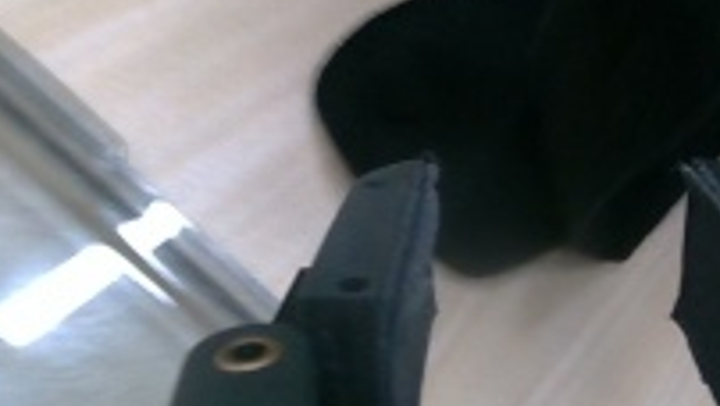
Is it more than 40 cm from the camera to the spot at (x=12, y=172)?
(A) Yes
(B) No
B
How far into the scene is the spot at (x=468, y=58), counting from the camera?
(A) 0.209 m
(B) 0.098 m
A
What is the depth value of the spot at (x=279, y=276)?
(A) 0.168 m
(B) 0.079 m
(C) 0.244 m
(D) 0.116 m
A
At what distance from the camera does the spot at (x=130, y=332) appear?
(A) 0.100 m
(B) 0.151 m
B
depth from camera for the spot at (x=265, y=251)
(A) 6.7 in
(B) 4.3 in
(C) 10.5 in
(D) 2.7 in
A
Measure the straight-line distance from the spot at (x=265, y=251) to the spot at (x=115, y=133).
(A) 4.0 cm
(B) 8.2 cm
A
